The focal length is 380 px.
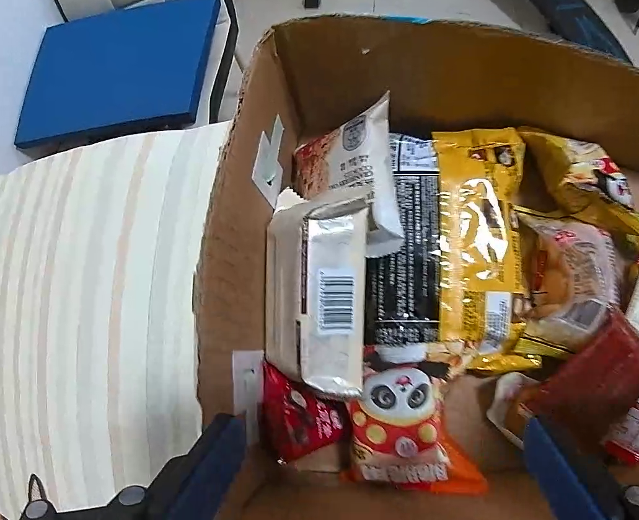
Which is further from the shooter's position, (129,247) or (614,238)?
(129,247)

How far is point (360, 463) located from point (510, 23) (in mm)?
1645

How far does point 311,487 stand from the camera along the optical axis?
0.186 meters

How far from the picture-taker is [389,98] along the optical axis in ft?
0.751

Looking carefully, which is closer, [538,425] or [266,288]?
[538,425]

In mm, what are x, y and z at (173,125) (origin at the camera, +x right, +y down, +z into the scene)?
(-280, -254, 648)

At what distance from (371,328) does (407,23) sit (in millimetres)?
168

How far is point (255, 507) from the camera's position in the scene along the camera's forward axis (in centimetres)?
15.6

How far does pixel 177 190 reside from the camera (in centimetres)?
29.0

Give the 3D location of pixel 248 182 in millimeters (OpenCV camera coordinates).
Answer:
(-36, -39, 185)

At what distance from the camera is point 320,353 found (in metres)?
0.179

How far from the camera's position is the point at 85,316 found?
0.275m

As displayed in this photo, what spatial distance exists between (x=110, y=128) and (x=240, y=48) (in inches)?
33.63

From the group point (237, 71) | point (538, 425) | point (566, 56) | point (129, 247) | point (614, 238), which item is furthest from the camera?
point (237, 71)

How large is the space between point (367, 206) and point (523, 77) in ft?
0.421

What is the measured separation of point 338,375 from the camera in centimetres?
18.0

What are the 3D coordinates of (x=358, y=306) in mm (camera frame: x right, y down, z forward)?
(19, 22, 183)

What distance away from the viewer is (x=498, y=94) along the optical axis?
0.205 meters

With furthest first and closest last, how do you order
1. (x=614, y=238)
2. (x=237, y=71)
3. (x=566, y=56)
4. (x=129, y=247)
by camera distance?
(x=237, y=71) → (x=129, y=247) → (x=614, y=238) → (x=566, y=56)

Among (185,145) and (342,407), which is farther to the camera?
(185,145)

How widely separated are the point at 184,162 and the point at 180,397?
0.182 metres

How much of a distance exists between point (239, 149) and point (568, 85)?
195 millimetres

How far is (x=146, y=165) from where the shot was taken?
301mm
